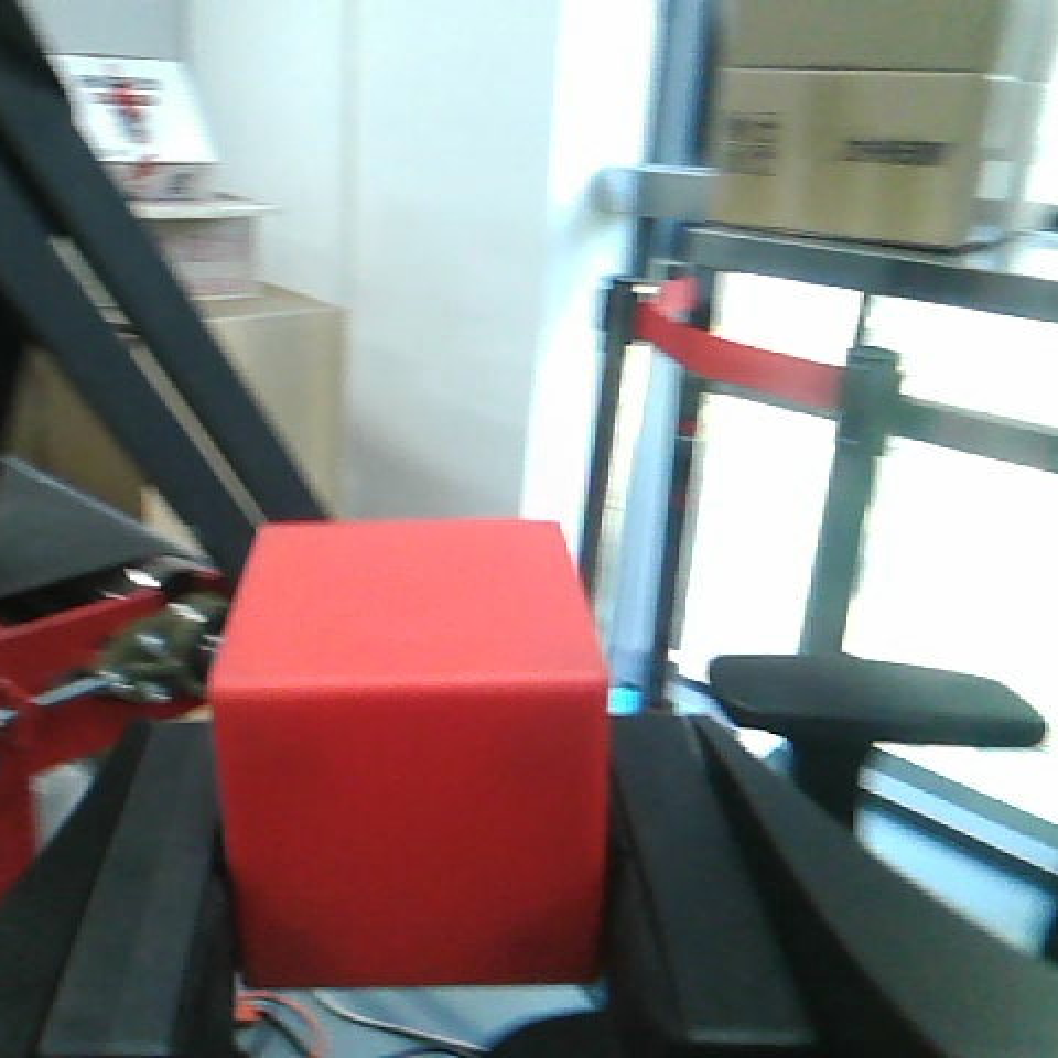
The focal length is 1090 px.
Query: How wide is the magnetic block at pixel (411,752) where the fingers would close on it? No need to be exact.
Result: 3 cm.
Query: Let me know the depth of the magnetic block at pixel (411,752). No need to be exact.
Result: 9 cm.
